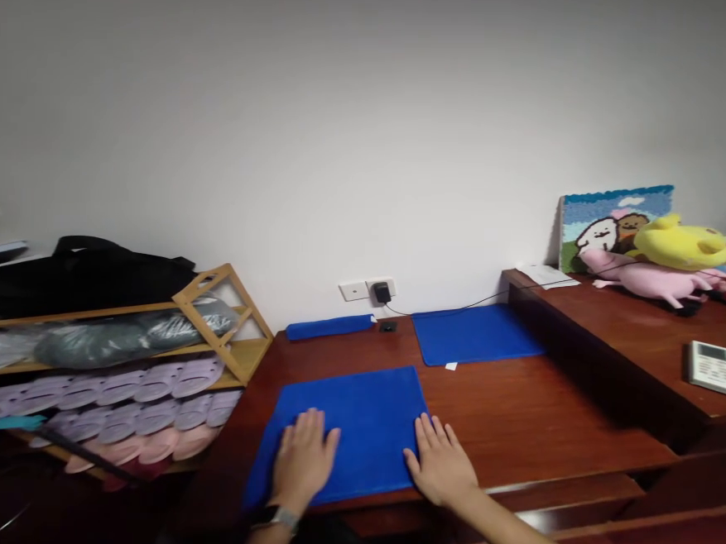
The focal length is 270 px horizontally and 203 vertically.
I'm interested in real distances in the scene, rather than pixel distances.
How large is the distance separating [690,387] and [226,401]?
111.6 cm

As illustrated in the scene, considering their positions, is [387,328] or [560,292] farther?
[387,328]

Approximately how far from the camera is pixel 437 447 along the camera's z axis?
0.468 m

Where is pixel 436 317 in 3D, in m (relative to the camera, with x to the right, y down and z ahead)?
(0.250, 0.202, 0.870)

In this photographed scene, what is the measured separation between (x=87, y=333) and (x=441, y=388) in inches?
33.14

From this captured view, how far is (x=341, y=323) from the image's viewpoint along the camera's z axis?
916mm

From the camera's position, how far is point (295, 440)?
51.4 centimetres

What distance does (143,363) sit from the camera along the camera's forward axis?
89.9cm

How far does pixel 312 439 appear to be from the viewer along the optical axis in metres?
0.506

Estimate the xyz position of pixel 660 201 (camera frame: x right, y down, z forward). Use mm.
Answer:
(827, -261, 637)

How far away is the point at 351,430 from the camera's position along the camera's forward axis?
53.5 centimetres

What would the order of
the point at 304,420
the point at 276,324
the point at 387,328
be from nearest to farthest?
the point at 304,420 < the point at 387,328 < the point at 276,324

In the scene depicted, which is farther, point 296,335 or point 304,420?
point 296,335

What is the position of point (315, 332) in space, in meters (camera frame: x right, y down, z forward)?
(-0.151, 0.268, 0.911)

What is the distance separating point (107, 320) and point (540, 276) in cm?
116.3

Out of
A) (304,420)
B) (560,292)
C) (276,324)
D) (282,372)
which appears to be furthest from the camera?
(276,324)

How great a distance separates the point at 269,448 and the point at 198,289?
0.454 meters

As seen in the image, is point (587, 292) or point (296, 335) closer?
point (587, 292)

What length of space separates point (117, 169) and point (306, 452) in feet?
4.844

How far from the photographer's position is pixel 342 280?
0.867 metres

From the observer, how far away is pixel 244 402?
700mm

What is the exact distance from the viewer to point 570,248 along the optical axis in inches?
28.38

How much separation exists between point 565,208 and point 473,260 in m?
0.322
